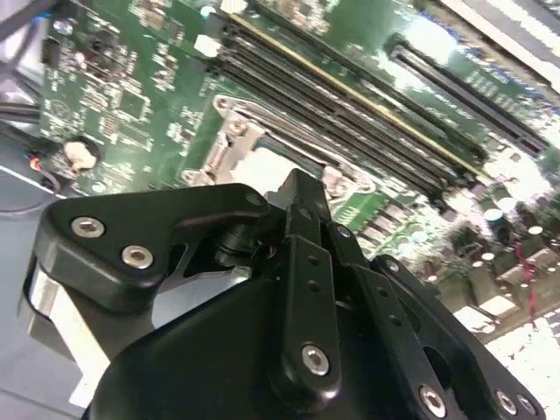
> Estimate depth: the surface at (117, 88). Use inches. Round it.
8
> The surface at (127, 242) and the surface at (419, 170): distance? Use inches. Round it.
6
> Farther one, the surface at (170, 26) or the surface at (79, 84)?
surface at (79, 84)
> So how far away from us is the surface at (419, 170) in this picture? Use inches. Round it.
7
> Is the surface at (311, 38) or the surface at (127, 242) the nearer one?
surface at (127, 242)
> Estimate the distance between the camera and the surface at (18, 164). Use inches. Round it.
9
